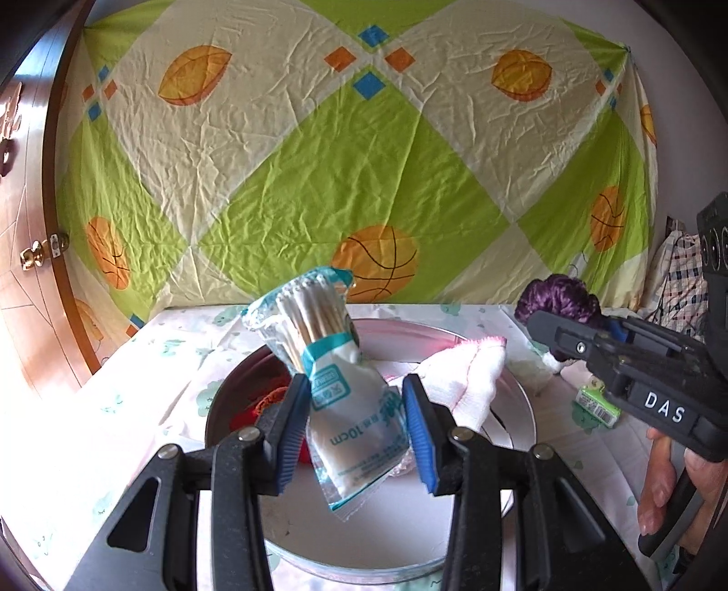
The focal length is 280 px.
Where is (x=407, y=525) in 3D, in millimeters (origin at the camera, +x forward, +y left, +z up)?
(159, -38, -160)

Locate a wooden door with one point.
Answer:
(27, 255)

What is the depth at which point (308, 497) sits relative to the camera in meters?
0.18

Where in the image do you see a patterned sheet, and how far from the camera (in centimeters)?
(364, 182), 38.6 centimeters

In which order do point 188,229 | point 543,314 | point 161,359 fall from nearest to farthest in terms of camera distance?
point 543,314 → point 161,359 → point 188,229

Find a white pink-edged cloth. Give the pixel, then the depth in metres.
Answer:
[469, 377], 0.220 metres

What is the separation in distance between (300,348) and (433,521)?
0.17m

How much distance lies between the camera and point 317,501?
0.18 m

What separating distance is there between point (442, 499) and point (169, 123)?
0.62 meters

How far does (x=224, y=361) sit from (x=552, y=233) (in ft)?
2.08

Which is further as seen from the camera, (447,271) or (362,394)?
(447,271)

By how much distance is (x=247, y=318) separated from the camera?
0.14 m

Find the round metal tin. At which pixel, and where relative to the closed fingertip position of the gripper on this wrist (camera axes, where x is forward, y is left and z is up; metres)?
(523, 409), offset (0.063, -0.141, -0.048)

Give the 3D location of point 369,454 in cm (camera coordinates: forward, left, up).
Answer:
(9.9, -0.5, -5.6)

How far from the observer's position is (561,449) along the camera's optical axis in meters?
0.20

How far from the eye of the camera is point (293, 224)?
0.41 meters

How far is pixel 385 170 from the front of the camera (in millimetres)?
378

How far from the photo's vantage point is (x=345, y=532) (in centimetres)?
15.5

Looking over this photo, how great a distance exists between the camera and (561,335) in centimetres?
11.9

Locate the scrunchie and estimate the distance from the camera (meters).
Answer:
(559, 300), 0.120 meters

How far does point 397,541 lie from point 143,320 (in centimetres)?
65.8

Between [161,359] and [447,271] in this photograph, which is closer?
[161,359]
